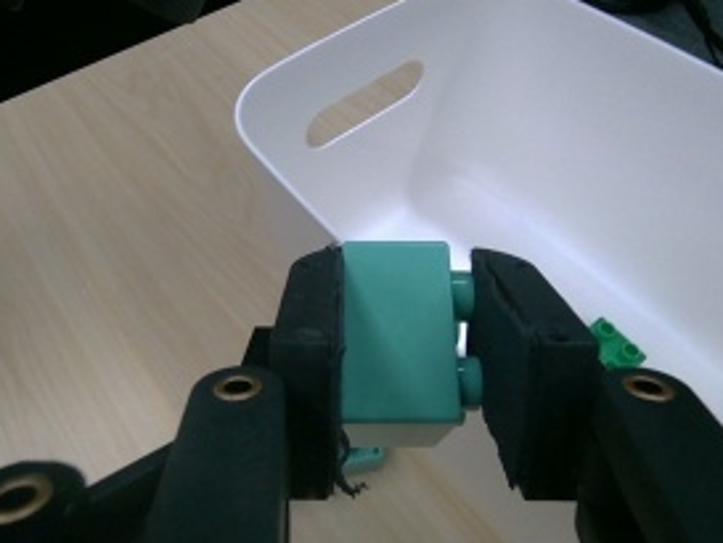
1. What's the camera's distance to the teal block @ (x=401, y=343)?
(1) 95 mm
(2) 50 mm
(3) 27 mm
1
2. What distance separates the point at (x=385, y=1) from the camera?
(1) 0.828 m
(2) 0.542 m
2
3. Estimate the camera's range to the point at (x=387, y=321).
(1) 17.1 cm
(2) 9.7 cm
2
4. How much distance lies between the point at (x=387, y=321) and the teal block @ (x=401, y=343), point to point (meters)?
0.004 m.
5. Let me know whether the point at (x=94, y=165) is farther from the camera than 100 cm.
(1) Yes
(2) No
2
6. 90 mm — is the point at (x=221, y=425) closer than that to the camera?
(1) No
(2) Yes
2
